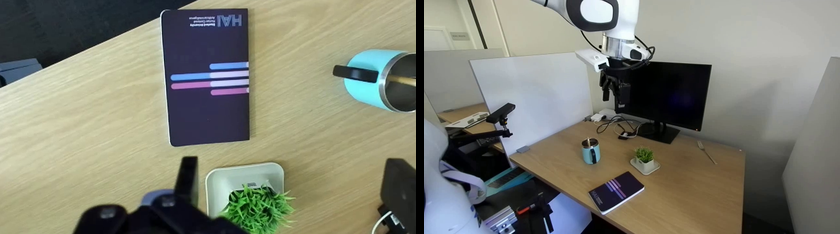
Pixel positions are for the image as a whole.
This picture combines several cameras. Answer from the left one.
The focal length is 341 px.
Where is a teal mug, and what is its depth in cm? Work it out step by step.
Position in the image: (368, 92)
Edges: (383, 109), (392, 49)
Size in pixels = √((392 - 383)² + (109 - 49)²) = 61 px
True size ≈ 9.2 cm
Distance = focal length × true size / size in pixels = 341 × 9.2 / 61 = 51.4 cm
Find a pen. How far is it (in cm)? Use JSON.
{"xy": [413, 82], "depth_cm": 50.5}
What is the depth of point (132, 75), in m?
0.526
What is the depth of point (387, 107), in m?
0.502
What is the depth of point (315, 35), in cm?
56.8
